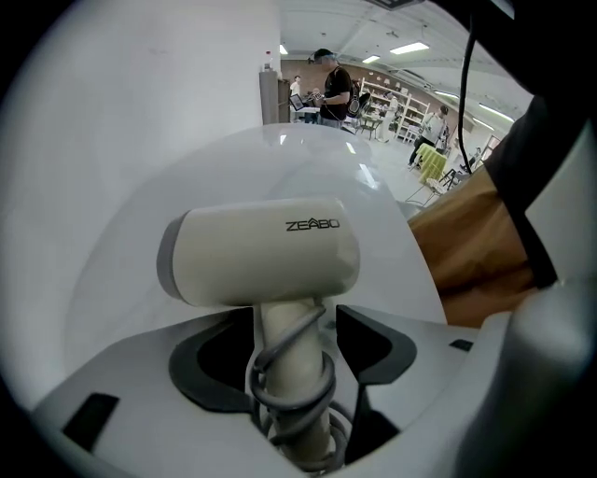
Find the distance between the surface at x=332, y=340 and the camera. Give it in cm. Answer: 8.5 centimetres
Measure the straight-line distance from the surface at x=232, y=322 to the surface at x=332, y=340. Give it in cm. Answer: 6.9 centimetres
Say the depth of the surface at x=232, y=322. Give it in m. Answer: 0.060 metres
